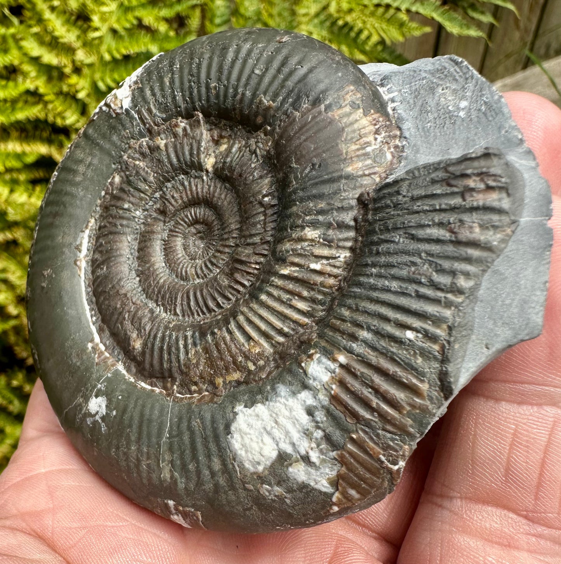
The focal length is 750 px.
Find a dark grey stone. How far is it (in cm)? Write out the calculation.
Location: (280, 274)
Endpoints: (67, 432), (506, 108)
Span in pixels = √((506 - 67)² + (432 - 108)²) = 546 px
Physical span ≈ 7.2 cm
Distance from the camera = focal length · physical span / span in pixels = 750 · 7.2 / 546 = 9.9 cm
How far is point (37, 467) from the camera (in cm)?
11.8
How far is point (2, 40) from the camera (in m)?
0.137
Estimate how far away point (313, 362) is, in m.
0.094
